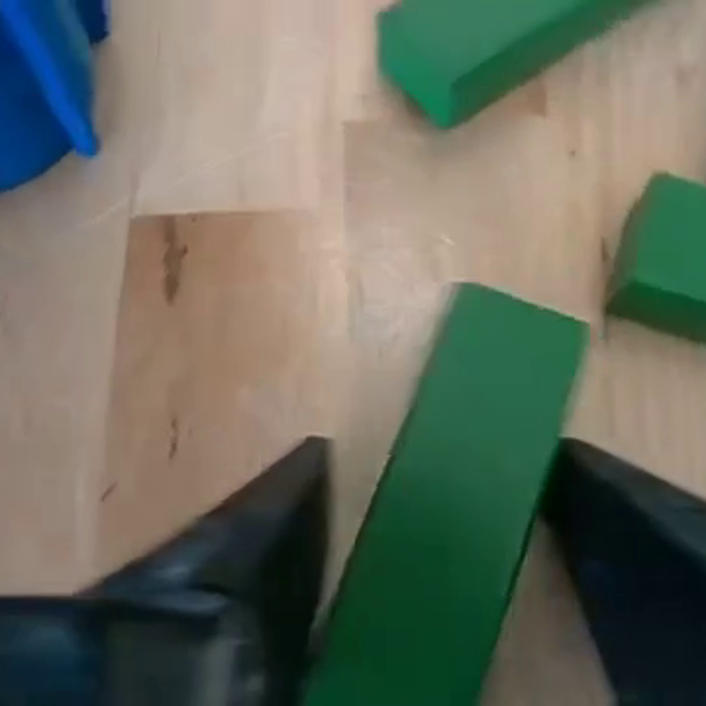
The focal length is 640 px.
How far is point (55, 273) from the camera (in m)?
0.109
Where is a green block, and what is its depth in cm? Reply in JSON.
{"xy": [446, 532], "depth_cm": 8.6}
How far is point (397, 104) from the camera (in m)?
0.113
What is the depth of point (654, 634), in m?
0.074
